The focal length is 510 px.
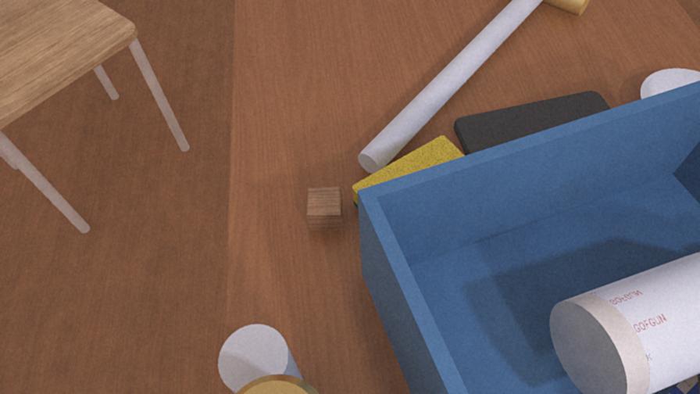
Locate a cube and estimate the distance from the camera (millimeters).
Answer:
(324, 209), 414 millimeters

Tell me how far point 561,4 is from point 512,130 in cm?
20.2

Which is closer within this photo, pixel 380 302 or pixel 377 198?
pixel 377 198

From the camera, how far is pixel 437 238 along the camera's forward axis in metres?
0.385

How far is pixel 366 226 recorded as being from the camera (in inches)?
12.66

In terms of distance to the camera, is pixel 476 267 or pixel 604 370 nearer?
pixel 604 370

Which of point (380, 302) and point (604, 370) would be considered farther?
point (380, 302)

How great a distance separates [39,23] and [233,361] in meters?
1.327

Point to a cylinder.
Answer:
[255, 356]

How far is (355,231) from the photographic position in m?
0.433

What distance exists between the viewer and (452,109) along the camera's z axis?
0.507 meters

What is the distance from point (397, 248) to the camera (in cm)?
28.8

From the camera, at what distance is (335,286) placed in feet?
1.333

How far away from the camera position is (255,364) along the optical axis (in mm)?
289

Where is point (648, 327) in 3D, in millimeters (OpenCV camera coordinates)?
(166, 72, 280)

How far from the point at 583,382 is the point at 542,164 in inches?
5.61

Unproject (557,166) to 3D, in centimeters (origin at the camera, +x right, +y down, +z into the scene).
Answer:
(14.7, -2.2, 35.9)

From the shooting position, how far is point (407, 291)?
27.3cm

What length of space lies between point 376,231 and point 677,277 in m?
0.184
